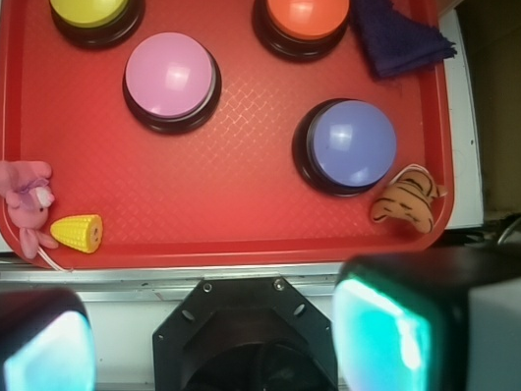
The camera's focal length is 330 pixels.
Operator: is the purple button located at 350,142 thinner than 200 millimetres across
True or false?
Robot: True.
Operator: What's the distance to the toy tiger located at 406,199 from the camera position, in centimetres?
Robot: About 26.6 centimetres.
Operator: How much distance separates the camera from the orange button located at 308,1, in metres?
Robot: About 0.266 metres.
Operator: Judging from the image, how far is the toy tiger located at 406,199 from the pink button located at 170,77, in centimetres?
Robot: About 22.1 centimetres.
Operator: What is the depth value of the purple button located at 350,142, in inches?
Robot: About 10.4 inches.
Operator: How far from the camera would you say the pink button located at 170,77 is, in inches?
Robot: About 10.4 inches.
